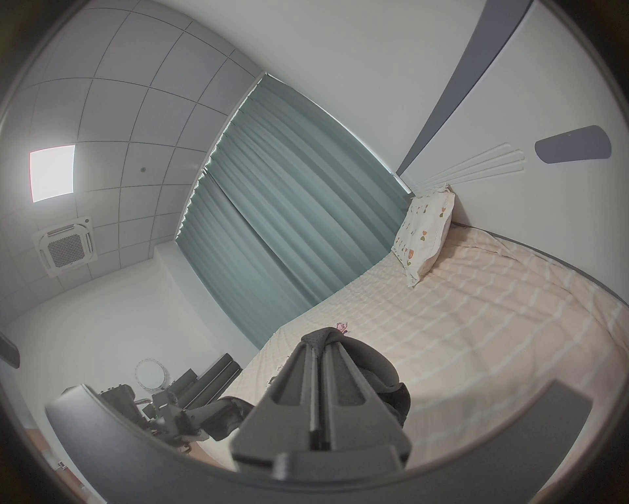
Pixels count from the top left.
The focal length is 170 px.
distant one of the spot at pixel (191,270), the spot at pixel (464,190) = the spot at pixel (191,270)
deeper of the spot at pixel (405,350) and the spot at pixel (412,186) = the spot at pixel (412,186)
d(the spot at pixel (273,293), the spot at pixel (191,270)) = 6.2 ft
